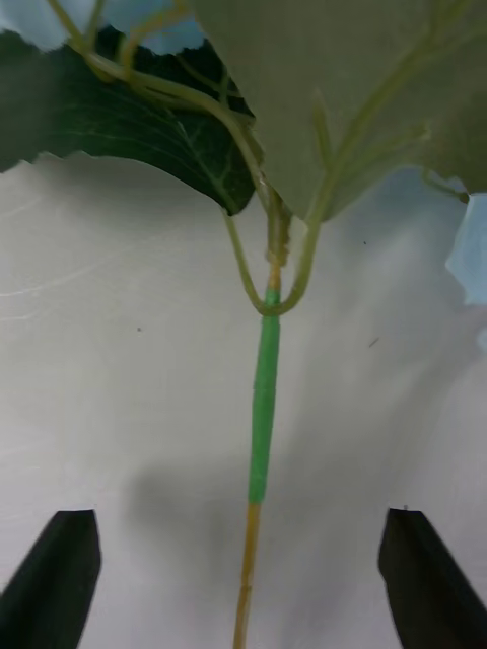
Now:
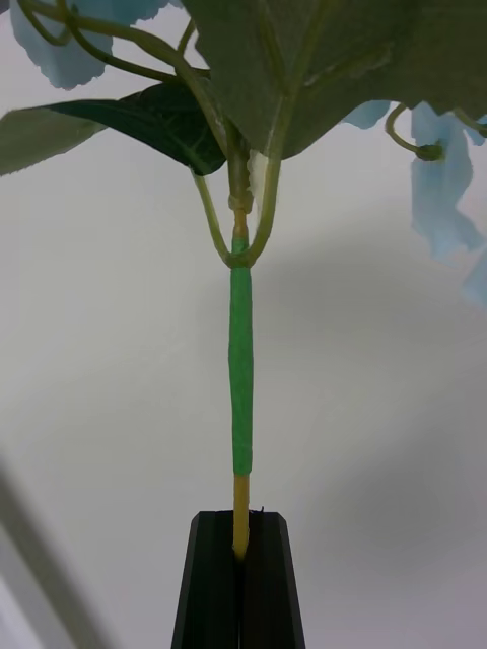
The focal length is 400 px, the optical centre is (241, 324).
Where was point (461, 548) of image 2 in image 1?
out of view
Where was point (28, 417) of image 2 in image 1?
out of view
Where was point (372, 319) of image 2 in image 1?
[141, 503]
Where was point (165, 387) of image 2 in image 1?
out of view
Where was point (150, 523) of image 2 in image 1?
out of view
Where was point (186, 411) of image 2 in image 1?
out of view
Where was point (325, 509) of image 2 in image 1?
out of view
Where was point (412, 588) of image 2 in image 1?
out of view
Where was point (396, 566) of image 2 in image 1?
out of view
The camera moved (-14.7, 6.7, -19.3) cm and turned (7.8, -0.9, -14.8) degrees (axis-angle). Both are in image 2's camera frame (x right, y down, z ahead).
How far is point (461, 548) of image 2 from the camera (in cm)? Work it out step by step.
In image 1: out of view, so can't triangulate
Depth by eye ≈ 30.5 cm
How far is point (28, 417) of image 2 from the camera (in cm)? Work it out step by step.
In image 1: out of view, so can't triangulate
Depth by eye ≈ 29.9 cm
